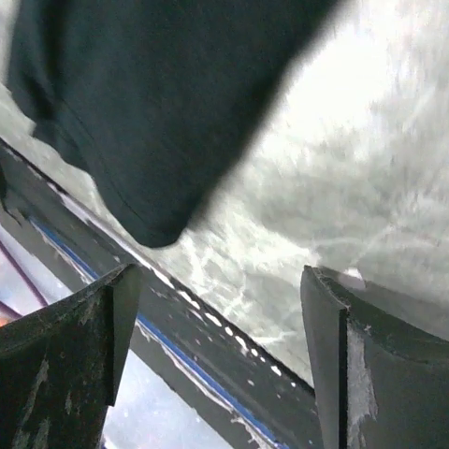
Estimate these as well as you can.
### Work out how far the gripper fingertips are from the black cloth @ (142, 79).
7.4 centimetres.

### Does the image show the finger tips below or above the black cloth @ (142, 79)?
Below.

